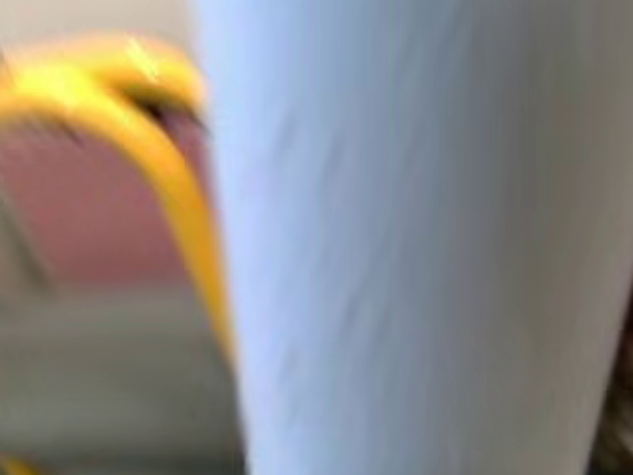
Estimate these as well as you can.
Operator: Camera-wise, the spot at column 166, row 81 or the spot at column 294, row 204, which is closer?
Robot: The spot at column 294, row 204
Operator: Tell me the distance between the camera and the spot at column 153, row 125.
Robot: 588 millimetres
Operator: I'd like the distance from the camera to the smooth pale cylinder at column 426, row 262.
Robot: 46 millimetres
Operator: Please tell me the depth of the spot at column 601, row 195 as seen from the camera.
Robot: 47 millimetres
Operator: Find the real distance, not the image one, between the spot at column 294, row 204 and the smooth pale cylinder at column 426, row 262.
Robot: 9 millimetres
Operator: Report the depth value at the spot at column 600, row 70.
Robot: 44 millimetres
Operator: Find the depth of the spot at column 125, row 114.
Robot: 575 millimetres
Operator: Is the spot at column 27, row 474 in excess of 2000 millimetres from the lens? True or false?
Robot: False
